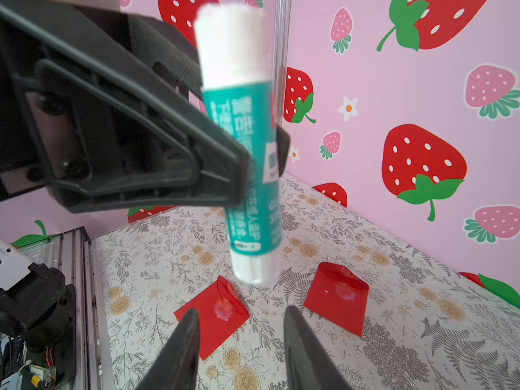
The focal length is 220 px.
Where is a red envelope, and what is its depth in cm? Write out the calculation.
Pixel: (337, 294)
Edges: (329, 320), (354, 274)
Span in pixels = √((354 - 329)² + (320 - 274)²) = 52 px
Real span ≈ 10.7 cm
Depth = focal length · real span / span in pixels = 220 · 10.7 / 52 = 45.3 cm
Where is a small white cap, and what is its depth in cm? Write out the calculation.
Pixel: (227, 26)
Edges: (197, 47), (265, 40)
Span in pixels = √((265 - 197)² + (47 - 40)²) = 68 px
Real span ≈ 2.0 cm
Depth = focal length · real span / span in pixels = 220 · 2.0 / 68 = 6.5 cm
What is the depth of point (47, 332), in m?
0.365
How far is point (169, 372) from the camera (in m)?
0.064
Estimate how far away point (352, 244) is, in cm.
57.6
